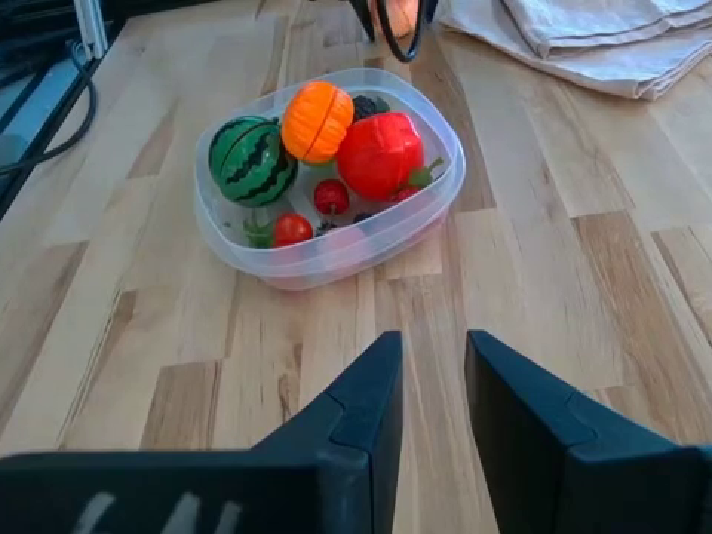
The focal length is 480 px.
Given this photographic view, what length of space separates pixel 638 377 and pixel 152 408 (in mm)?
256

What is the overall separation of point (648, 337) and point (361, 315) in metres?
0.156

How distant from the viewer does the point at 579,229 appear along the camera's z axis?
29.2 centimetres

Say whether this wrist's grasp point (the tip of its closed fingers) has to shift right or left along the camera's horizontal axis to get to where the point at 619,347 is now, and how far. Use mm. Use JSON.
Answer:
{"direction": "right", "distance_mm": 117}

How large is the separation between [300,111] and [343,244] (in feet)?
0.302

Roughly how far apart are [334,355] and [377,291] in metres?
0.048

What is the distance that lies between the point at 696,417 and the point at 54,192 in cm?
48.5

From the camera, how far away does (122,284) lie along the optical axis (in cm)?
33.9

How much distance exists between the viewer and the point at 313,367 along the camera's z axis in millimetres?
268

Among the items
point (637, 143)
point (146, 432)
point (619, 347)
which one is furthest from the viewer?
point (637, 143)

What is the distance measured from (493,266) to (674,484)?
25.8 centimetres

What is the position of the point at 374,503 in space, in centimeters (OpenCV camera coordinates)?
(0.3, 3.2, 6.4)

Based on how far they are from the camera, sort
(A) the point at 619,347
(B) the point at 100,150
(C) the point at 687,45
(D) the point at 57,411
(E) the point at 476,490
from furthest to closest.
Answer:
(B) the point at 100,150 > (C) the point at 687,45 > (D) the point at 57,411 > (A) the point at 619,347 > (E) the point at 476,490

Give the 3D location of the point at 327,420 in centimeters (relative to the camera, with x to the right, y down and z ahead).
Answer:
(-0.4, 2.1, 6.6)

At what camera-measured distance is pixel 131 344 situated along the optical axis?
30.4 cm

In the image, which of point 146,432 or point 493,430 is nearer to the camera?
point 493,430

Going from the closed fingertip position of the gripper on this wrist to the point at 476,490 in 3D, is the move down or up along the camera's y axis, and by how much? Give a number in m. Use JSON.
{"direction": "down", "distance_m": 0.081}

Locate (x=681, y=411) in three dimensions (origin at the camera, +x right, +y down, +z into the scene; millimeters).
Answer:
(153, 68, 211)

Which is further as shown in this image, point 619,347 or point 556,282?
point 556,282

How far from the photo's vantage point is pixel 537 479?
0.209 feet

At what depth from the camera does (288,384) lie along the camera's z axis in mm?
265

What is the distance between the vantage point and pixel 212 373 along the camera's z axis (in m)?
0.279

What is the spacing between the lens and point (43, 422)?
0.282 meters

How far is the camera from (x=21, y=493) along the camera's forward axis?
38 millimetres

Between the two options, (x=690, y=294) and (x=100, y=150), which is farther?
(x=100, y=150)

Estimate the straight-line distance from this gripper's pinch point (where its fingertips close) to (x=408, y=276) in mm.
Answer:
188

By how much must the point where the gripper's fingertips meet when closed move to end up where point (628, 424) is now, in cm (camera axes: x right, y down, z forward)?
(1.7, 0.2, -4.7)
